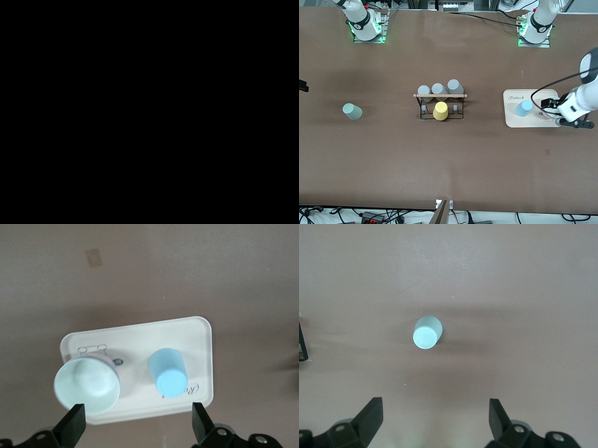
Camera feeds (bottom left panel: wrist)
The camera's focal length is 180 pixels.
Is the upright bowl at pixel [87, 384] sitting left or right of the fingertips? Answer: Left.
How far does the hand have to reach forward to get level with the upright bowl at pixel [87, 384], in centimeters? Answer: 20.8 cm.
